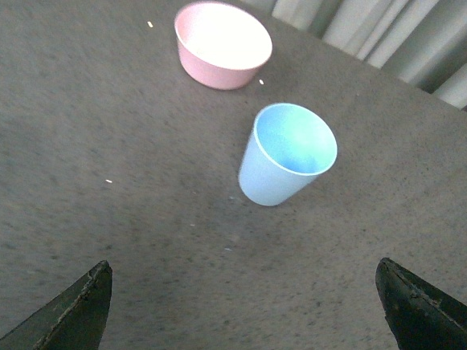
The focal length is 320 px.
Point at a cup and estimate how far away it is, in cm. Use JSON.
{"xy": [292, 148], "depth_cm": 32.0}
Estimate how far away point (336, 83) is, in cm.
49.1
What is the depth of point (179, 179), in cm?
32.7
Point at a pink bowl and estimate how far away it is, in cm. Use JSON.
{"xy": [224, 43], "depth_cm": 44.4}
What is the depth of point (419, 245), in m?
0.373
